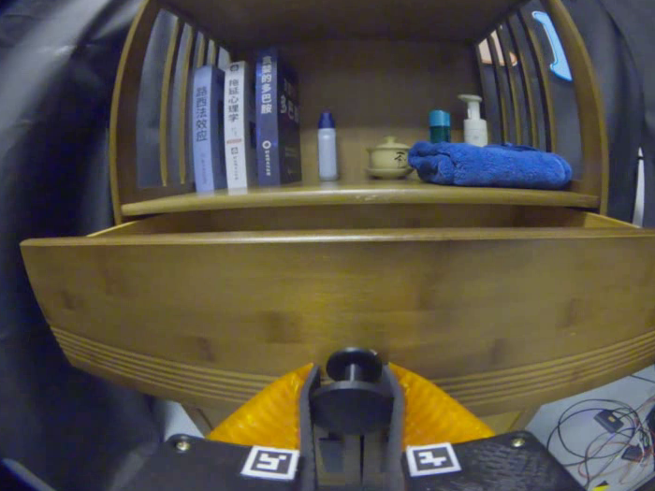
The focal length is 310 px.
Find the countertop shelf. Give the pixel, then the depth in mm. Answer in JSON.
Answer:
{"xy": [355, 195], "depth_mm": 260}

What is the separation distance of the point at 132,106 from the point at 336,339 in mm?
376

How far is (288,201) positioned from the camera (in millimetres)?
273

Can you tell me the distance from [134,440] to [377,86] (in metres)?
1.15

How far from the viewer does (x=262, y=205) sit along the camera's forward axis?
0.912 ft

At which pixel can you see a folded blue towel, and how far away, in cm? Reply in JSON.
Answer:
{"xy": [490, 165], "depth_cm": 27.7}

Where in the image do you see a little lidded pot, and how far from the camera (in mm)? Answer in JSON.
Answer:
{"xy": [388, 158], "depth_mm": 477}

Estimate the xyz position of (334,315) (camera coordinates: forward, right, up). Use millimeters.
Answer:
(136, 3, -36)

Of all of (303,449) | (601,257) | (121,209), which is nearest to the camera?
(303,449)

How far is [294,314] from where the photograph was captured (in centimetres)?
13.8

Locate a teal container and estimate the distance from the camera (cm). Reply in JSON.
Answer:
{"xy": [439, 125], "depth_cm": 46.5}

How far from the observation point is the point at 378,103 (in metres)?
0.54

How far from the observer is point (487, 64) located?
0.47 meters

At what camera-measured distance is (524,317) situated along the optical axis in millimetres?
125

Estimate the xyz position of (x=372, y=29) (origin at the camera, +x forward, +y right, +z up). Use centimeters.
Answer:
(46.0, 7.9, 49.9)

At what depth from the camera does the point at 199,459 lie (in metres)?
0.06

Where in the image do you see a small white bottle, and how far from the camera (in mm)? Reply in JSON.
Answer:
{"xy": [327, 147], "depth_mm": 499}

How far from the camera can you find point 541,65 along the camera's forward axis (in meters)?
0.30

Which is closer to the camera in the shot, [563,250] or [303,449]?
[303,449]

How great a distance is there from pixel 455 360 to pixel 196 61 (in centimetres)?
62.4

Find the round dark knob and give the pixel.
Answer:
(353,368)

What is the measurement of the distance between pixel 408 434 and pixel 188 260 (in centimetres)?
12.7

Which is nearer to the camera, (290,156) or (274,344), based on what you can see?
(274,344)
